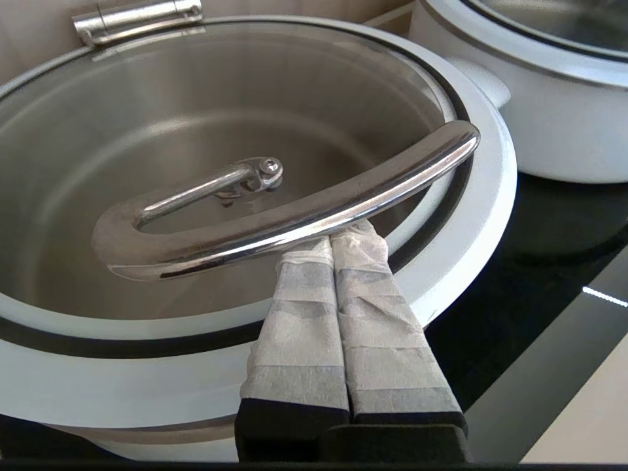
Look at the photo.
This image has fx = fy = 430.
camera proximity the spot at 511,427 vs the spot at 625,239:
spot at 511,427
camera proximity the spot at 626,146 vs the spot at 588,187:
spot at 626,146
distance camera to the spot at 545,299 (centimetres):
37.2
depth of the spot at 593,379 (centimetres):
33.6
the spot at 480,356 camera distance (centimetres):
33.4
